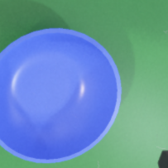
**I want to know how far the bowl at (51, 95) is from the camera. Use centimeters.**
23.1 cm.

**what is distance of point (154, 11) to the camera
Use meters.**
0.243 m.

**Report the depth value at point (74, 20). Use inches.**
8.8 in.

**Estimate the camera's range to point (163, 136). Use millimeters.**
284 mm.

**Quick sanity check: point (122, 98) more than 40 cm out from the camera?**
No.

